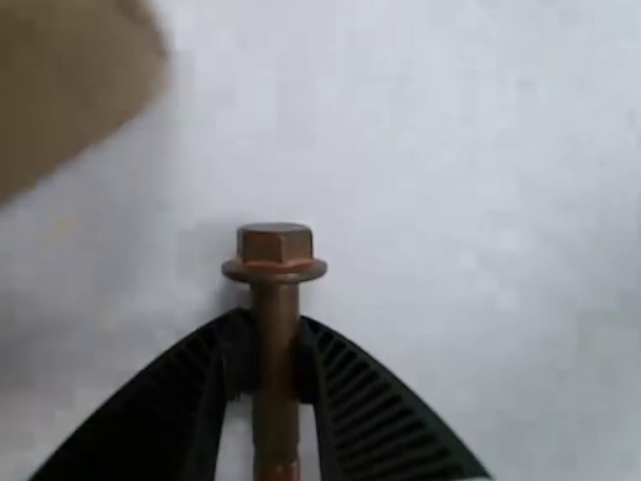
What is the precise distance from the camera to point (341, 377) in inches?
4.29

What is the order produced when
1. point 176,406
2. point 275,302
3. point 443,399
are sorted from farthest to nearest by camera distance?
point 443,399, point 275,302, point 176,406

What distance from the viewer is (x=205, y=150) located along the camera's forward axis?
135 mm

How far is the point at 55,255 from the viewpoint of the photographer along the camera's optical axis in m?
0.132

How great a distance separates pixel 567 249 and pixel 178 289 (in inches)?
3.80

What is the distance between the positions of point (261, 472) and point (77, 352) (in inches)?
2.06

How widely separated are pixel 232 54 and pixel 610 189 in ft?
0.322

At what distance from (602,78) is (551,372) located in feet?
0.241

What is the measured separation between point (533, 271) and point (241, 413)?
80 mm

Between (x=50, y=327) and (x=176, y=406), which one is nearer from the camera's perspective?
(x=176, y=406)

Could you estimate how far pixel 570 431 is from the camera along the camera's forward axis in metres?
0.145

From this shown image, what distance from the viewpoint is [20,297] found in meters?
0.132

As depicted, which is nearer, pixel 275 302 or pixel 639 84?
pixel 275 302

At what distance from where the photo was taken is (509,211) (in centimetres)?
14.2

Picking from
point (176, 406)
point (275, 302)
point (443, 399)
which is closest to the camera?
point (176, 406)

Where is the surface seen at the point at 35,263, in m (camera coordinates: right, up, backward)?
(-0.067, -0.005, -0.132)

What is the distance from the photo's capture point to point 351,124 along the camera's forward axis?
138mm

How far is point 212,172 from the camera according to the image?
5.33 inches

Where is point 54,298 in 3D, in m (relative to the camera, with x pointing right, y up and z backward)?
(-0.063, -0.014, -0.133)

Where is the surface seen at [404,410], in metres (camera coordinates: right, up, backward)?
(0.015, -0.030, -0.100)

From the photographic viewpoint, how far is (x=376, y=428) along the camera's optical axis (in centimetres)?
9.5

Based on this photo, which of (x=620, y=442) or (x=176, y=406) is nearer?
(x=176, y=406)

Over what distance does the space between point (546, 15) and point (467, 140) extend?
1.39 inches
